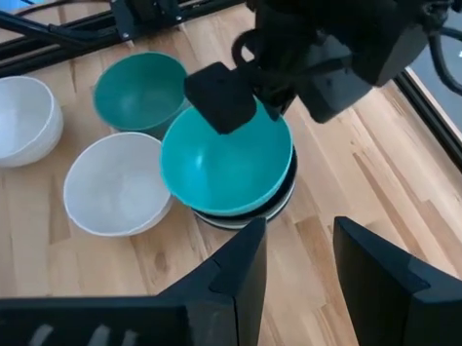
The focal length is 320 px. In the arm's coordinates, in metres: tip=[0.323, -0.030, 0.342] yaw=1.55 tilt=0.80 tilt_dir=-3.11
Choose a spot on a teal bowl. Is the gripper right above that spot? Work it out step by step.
Teal bowl: pixel (223, 170)
Spot straight below the gripper: (295, 303)
Offset right in the picture ≈ -0.085 m
Offset up in the picture ≈ 0.143 m
Picture right, in the arm's axes = (cos(yaw), sin(yaw)) = (cos(1.55), sin(1.55)) = (0.021, 1.000)
Picture up, in the arm's axes = (-sin(yaw), cos(yaw)) = (-1.000, 0.021)
Move = offset right · picture right + offset up · picture up = -0.085 · (0.021, 1.000) + 0.143 · (-1.000, 0.021) = (-0.145, -0.082) m
Target = tip + move = (0.323, -0.030) + (-0.145, -0.082) = (0.178, -0.112) m
Distance to move = √((-0.145)² + (-0.082)²) = 0.167 m
Lined up (within 0.02 m)? 0.167 ≥ 0.02, so no
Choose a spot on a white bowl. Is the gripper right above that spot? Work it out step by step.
White bowl: pixel (117, 195)
Spot straight below the gripper: (295, 303)
Offset right in the picture ≈ -0.261 m
Offset up in the picture ≈ 0.147 m
Picture right, in the arm's axes = (cos(yaw), sin(yaw)) = (cos(1.55), sin(1.55)) = (0.021, 1.000)
Picture up, in the arm's axes = (-sin(yaw), cos(yaw)) = (-1.000, 0.021)
Move = offset right · picture right + offset up · picture up = -0.261 · (0.021, 1.000) + 0.147 · (-1.000, 0.021) = (-0.152, -0.258) m
Target = tip + move = (0.323, -0.030) + (-0.152, -0.258) = (0.171, -0.288) m
Distance to move = √((-0.152)² + (-0.258)²) = 0.299 m
Lined up (within 0.02 m)? 0.299 ≥ 0.02, so no
